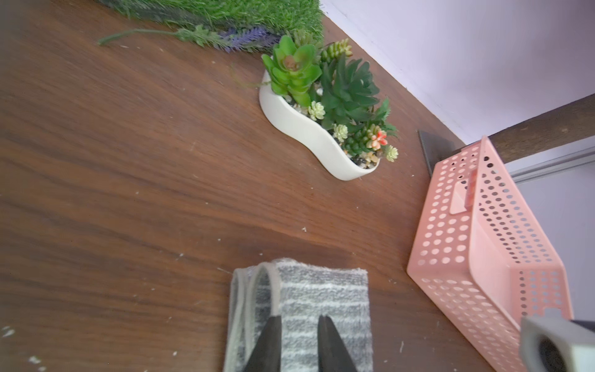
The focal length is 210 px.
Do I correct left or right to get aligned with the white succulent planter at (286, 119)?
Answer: To reach the white succulent planter at (286, 119), the hand has to go left.
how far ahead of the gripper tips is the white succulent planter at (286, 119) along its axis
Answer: The fingertips would draw even with the white succulent planter at (286, 119) after a forward move of 17.0 cm.
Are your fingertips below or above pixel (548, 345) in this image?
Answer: In the image, the fingertips are above pixel (548, 345).
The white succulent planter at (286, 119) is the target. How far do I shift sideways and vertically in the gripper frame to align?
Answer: The in-plane displacement from the gripper axis to the white succulent planter at (286, 119) amounts to 1.2 cm to the left and 6.1 cm up.
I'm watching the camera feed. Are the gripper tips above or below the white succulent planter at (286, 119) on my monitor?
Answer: In the frame, the gripper tips are below the white succulent planter at (286, 119).
